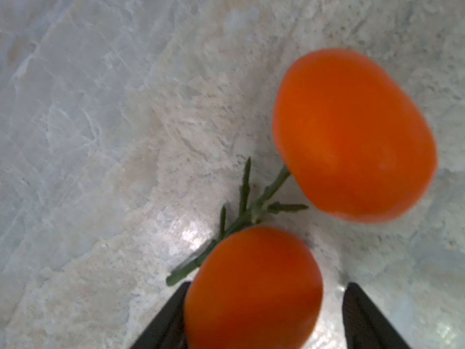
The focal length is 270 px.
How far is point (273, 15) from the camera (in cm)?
9.2
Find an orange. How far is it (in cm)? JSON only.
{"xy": [252, 303], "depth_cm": 7.1}
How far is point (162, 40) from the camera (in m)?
0.098
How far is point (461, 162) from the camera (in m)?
0.093
